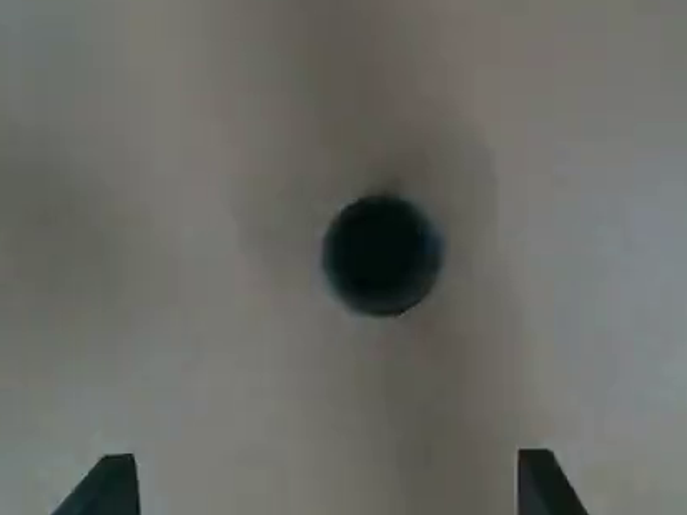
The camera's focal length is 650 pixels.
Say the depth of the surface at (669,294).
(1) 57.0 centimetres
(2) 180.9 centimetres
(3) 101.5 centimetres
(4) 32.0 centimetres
(1) 57.0 centimetres
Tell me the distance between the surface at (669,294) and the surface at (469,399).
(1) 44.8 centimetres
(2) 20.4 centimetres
(2) 20.4 centimetres
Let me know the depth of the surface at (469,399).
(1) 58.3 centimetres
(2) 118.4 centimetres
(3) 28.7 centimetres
(1) 58.3 centimetres
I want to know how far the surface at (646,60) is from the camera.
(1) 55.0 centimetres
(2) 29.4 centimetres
(1) 55.0 centimetres
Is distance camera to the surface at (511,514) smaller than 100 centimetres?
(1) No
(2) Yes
(2) Yes
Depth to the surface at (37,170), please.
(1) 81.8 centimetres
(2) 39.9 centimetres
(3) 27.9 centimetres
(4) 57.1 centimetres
(4) 57.1 centimetres
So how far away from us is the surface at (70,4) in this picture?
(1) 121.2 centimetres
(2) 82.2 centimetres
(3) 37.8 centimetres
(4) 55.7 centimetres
(4) 55.7 centimetres
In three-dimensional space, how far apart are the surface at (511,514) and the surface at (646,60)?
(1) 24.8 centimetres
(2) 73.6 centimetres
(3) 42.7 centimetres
(3) 42.7 centimetres
